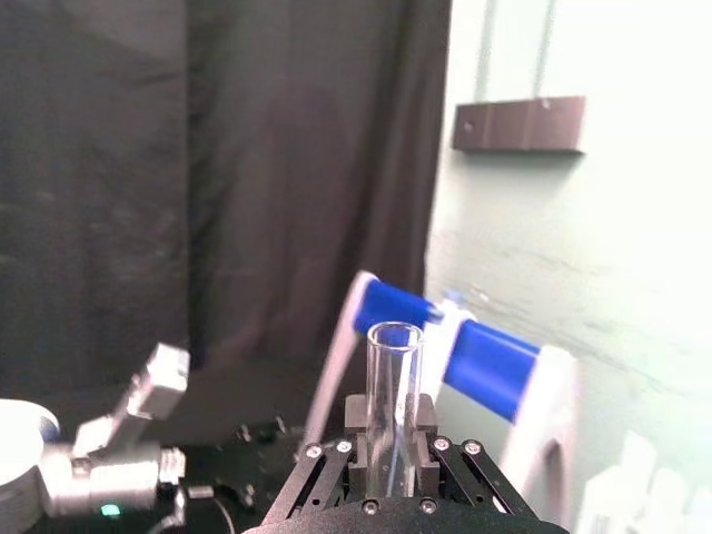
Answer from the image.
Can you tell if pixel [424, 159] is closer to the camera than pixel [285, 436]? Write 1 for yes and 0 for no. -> 0
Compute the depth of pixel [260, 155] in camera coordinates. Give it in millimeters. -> 799mm
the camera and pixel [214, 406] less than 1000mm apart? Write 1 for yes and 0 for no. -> 1
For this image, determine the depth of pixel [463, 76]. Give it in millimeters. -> 891mm
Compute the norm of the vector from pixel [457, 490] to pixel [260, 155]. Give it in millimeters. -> 754mm
